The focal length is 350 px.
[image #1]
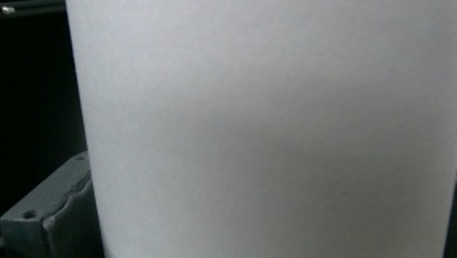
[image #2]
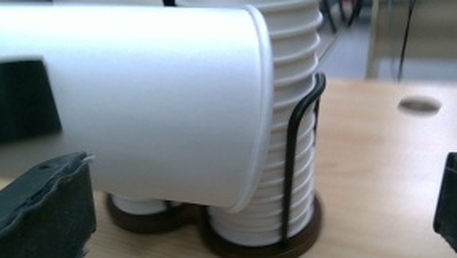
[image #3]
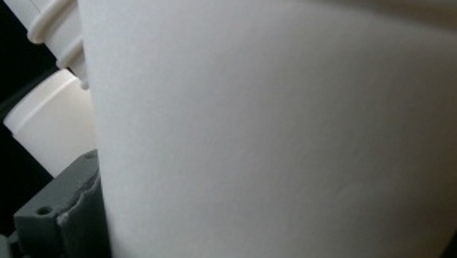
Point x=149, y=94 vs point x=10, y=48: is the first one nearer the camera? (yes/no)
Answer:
Yes
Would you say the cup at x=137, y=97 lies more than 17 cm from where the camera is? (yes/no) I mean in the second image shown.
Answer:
No
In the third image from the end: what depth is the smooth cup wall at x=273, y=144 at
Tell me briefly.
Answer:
Approximately 5 cm.
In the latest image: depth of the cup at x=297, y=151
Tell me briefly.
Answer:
About 5 cm from the camera.
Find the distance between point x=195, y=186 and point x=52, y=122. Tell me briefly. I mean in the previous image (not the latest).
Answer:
5 cm or so.
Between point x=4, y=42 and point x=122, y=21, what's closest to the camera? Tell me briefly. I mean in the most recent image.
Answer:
Point x=122, y=21 is the nearer one.
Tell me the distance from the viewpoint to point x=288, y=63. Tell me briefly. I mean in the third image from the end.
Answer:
Roughly 5 cm from the viewpoint.
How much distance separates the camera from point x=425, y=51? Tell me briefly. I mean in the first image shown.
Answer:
About 5 cm from the camera.
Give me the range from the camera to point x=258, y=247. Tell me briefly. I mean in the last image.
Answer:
Roughly 6 cm.
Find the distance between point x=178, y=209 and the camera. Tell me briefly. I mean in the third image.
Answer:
About 6 cm.
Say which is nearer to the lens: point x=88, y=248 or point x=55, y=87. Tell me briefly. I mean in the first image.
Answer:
Going with point x=88, y=248.
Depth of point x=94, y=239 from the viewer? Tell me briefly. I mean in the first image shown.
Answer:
Approximately 8 cm.
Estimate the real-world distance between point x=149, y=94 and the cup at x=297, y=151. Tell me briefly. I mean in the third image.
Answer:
2 cm or so.
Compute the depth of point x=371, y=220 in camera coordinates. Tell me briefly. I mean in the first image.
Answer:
5 cm from the camera.
